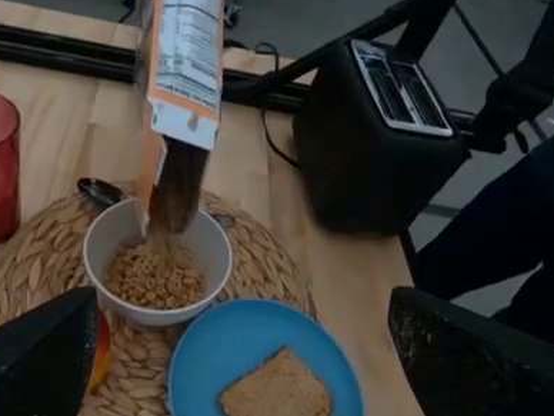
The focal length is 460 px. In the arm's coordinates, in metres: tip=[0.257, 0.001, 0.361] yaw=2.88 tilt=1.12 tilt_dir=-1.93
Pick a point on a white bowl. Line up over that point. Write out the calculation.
White bowl: at (160, 260)
Going straight down, the gripper lands: below the picture
Error right in the picture ≈ -0.011 m
Error up in the picture ≈ 0.252 m
Picture right, in the arm's axes = (cos(yaw), sin(yaw)) = (cos(2.88), sin(2.88)) = (-0.966, 0.259)
Picture up, in the arm's axes = (-sin(yaw), cos(yaw)) = (-0.259, -0.966)
Move = error right × picture right + error up × picture up = -0.011 × (-0.966, 0.259) + 0.252 × (-0.259, -0.966) = (-0.055, -0.246) m
Goal = tip + move = (0.257, 0.001) + (-0.055, -0.246) = (0.202, -0.245) m
Distance to move = √((-0.055)² + (-0.246)²) = 0.252 m
Lined up already (within 0.02 m)? 0.252 ≥ 0.02, so no
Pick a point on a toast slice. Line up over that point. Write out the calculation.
Toast slice: at (280, 403)
Going straight down, the gripper lands: below the picture
Error right in the picture ≈ 0.124 m
Error up in the picture ≈ 0.132 m
Picture right, in the arm's axes = (cos(yaw), sin(yaw)) = (cos(2.88), sin(2.88)) = (-0.966, 0.259)
Picture up, in the arm's axes = (-sin(yaw), cos(yaw)) = (-0.259, -0.966)
Move = error right × picture right + error up × picture up = 0.124 × (-0.966, 0.259) + 0.132 × (-0.259, -0.966) = (-0.154, -0.095) m
Goal = tip + move = (0.257, 0.001) + (-0.154, -0.095) = (0.103, -0.094) m
Distance to move = √((-0.154)² + (-0.095)²) = 0.181 m
Lined up already (within 0.02 m)? 0.181 ≥ 0.02, so no
